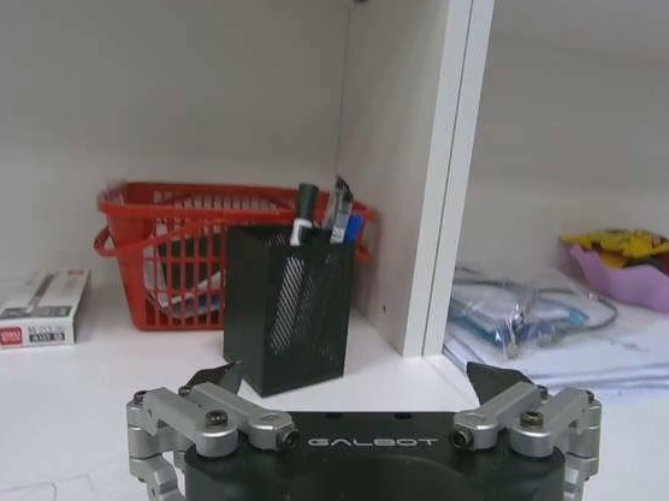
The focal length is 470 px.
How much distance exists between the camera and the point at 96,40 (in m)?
0.48

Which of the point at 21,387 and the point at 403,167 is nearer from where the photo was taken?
the point at 21,387

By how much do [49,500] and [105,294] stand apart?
0.985 feet

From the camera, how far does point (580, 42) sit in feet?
1.96

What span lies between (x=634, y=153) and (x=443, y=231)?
0.53m

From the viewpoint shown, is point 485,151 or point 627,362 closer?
point 627,362

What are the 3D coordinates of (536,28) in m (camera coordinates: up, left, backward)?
(0.259, -0.234, -0.551)

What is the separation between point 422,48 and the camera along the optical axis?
1.246 ft

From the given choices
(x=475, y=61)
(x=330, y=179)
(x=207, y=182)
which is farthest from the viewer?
(x=330, y=179)

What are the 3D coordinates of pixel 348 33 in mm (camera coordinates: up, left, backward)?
(253, -16, -552)

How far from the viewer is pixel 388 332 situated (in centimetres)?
43.5

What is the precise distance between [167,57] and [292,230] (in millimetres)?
267

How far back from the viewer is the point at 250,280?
0.32m

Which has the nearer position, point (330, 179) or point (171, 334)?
point (171, 334)

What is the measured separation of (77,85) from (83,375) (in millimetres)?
313

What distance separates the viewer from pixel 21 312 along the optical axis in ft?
1.23

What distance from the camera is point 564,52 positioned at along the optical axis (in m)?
0.64

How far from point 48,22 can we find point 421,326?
0.46 meters

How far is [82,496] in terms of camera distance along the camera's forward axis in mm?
225

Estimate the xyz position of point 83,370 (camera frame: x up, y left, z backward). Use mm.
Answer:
(-88, 183, -339)

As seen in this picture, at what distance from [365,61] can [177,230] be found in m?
0.27

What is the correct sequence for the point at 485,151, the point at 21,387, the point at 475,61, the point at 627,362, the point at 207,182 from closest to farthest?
the point at 21,387, the point at 475,61, the point at 627,362, the point at 207,182, the point at 485,151

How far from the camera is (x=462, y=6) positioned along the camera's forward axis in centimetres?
34.6
